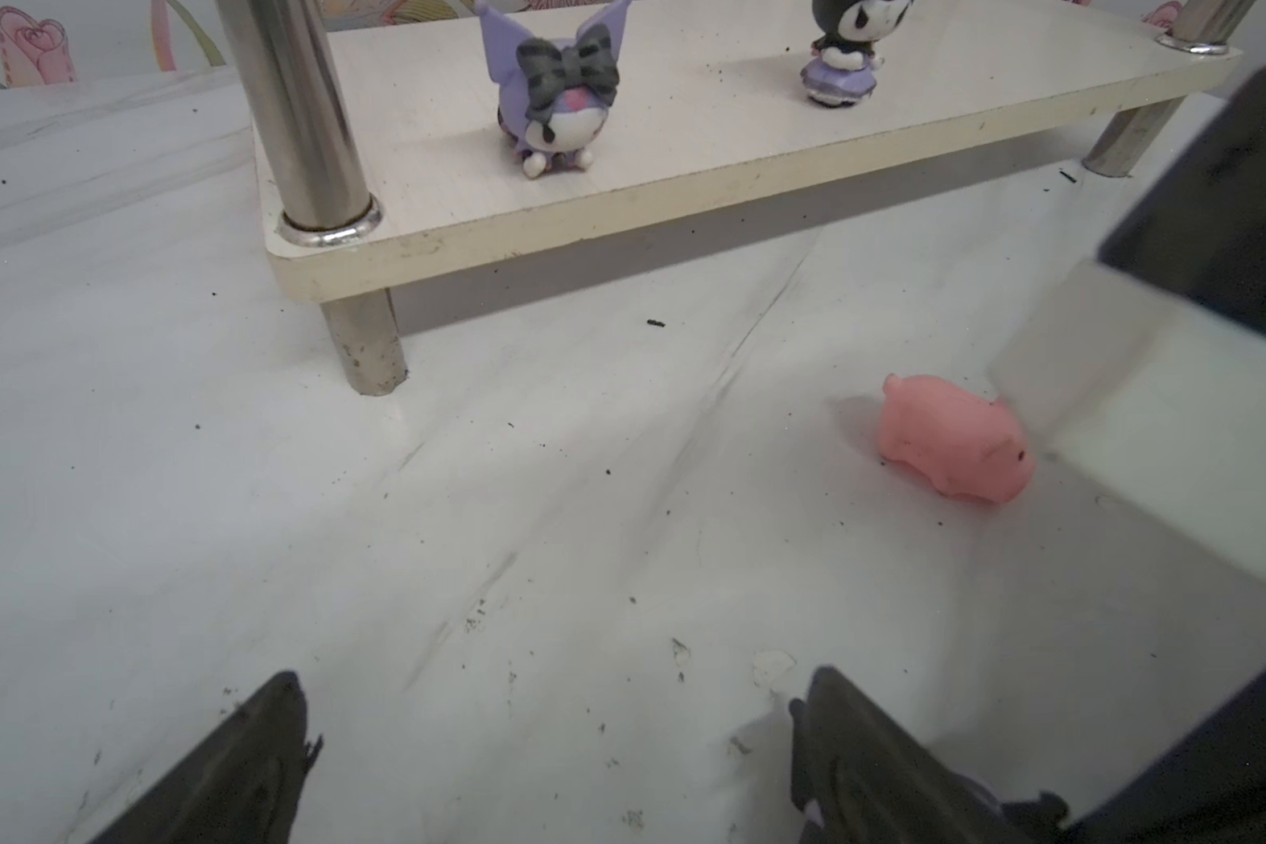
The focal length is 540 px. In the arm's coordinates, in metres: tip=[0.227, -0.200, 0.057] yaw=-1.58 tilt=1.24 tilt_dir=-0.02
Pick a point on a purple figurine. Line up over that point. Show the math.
Purple figurine: at (557, 77)
Going straight down, the gripper lands at: (548, 777)
Offset right in the image ≈ 0.001 m
Offset up in the image ≈ 0.140 m
Image right, in the arm's axes = (cos(yaw), sin(yaw)) = (cos(-1.58), sin(-1.58)) = (-0.009, -1.000)
Image up, in the arm's axes = (-sin(yaw), cos(yaw)) = (1.000, -0.009)
Move = offset right × image right + offset up × image up = 0.001 × (-0.009, -1.000) + 0.140 × (1.000, -0.009) = (0.140, -0.002) m
New position = tip + move = (0.227, -0.200) + (0.140, -0.002) = (0.367, -0.202) m
Distance to move = √(0.140² + (-0.002)²) = 0.140 m
Lined up already (within 0.02 m)? 0.140 ≥ 0.02, so no
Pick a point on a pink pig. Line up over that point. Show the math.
Pink pig: at (948, 433)
Going straight down, the gripper lands at: (548, 777)
Offset right in the image ≈ 0.128 m
Offset up in the image ≈ 0.082 m
Image right, in the arm's axes = (cos(yaw), sin(yaw)) = (cos(-1.58), sin(-1.58)) = (-0.009, -1.000)
Image up, in the arm's axes = (-sin(yaw), cos(yaw)) = (1.000, -0.009)
Move = offset right × image right + offset up × image up = 0.128 × (-0.009, -1.000) + 0.082 × (1.000, -0.009) = (0.081, -0.129) m
New position = tip + move = (0.227, -0.200) + (0.081, -0.129) = (0.308, -0.329) m
Distance to move = √(0.081² + (-0.129)²) = 0.152 m
Lined up already (within 0.02 m)? 0.152 ≥ 0.02, so no
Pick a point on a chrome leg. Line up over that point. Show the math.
Chrome leg: at (364, 329)
Going straight down, the gripper lands at: (548, 777)
Offset right in the image ≈ -0.064 m
Offset up in the image ≈ 0.117 m
Image right, in the arm's axes = (cos(yaw), sin(yaw)) = (cos(-1.58), sin(-1.58)) = (-0.009, -1.000)
Image up, in the arm's axes = (-sin(yaw), cos(yaw)) = (1.000, -0.009)
Move = offset right × image right + offset up × image up = -0.064 × (-0.009, -1.000) + 0.117 × (1.000, -0.009) = (0.118, 0.063) m
New position = tip + move = (0.227, -0.200) + (0.118, 0.063) = (0.345, -0.137) m
Distance to move = √(0.118² + 0.063²) = 0.134 m
Lined up already (within 0.02 m)? 0.134 ≥ 0.02, so no
